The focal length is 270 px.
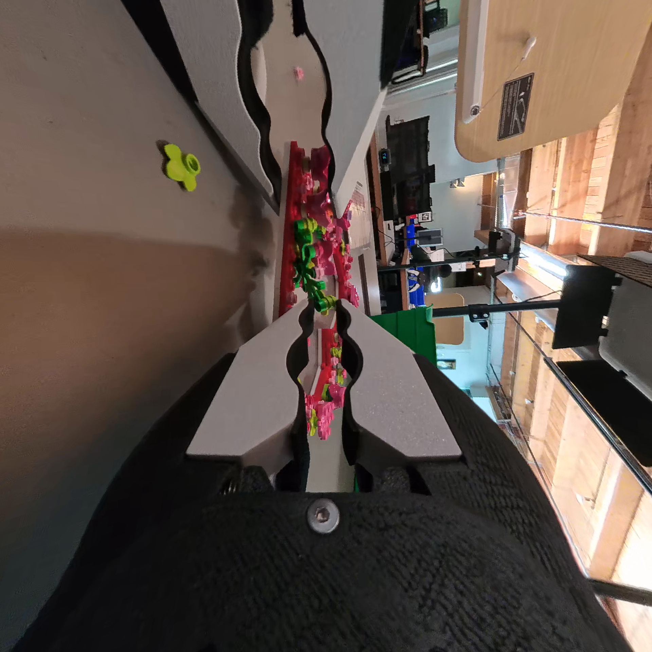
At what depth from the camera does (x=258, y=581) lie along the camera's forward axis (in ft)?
0.140

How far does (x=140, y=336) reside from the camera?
8.8cm

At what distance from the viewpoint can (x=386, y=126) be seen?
2.065 metres

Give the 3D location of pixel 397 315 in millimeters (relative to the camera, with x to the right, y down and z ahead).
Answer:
(108, -15, 414)

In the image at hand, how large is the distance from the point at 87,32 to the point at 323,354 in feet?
0.617

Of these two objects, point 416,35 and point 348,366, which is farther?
point 416,35

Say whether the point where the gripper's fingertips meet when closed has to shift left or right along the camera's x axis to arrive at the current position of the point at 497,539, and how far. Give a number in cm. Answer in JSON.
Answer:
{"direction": "right", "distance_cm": 3.0}

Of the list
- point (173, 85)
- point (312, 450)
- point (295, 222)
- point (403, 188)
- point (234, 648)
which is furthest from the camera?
point (403, 188)

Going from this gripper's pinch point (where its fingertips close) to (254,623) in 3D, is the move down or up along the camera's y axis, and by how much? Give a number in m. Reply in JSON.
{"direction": "down", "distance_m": 0.056}

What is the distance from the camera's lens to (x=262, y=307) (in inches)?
6.16

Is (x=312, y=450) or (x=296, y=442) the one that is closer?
(x=296, y=442)

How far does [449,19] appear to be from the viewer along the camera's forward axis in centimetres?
499.9

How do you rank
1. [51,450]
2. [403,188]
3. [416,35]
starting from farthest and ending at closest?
[416,35] > [403,188] > [51,450]

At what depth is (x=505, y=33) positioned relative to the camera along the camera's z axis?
34.1 cm

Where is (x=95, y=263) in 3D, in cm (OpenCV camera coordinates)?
(-6.4, -1.7, 7.6)

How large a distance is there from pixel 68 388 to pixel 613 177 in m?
5.123

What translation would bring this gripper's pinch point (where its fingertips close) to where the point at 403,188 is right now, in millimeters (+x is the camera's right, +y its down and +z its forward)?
(868, -1525, 2919)

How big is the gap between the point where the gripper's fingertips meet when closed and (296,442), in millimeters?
92

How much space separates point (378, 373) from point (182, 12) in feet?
0.427

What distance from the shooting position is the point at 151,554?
0.045m

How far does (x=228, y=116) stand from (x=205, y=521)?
0.446 feet

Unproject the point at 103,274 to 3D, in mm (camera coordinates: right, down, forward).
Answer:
(-63, -15, 78)

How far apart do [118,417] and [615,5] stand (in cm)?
63.6

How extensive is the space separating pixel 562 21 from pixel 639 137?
15.164 feet

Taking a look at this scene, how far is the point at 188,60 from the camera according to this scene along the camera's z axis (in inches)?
3.81

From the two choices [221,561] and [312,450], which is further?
[312,450]

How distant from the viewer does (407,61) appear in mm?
4502
